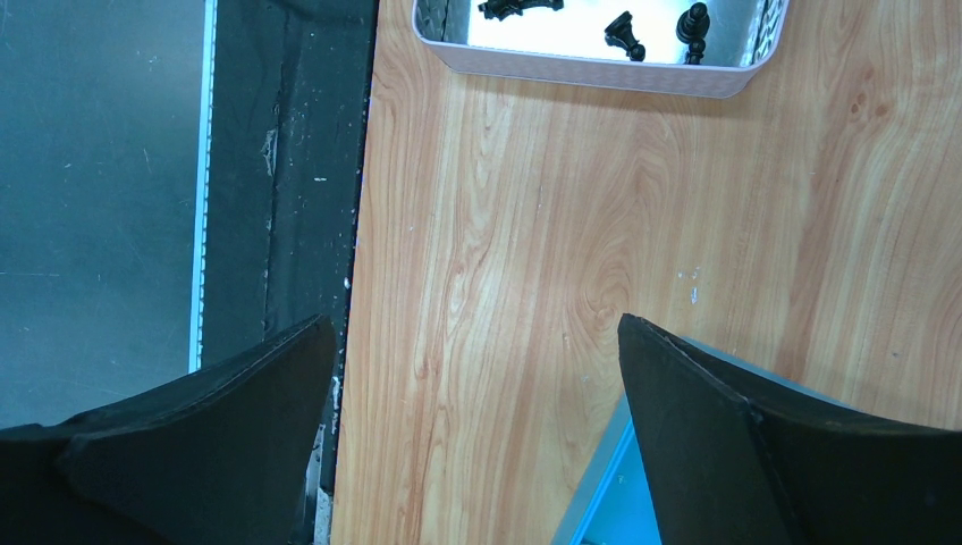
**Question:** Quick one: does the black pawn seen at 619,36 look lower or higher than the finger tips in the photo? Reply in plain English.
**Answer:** In the photo, the black pawn seen at 619,36 appears higher than the finger tips.

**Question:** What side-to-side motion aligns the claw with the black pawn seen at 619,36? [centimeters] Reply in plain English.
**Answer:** The arm's lateral step to align the jaws with the black pawn seen at 619,36 is 8.3 centimeters to the right.

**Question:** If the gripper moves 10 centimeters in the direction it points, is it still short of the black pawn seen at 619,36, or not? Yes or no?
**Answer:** Yes.

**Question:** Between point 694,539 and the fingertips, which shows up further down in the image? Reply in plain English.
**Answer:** In the image, point 694,539 appears further down.

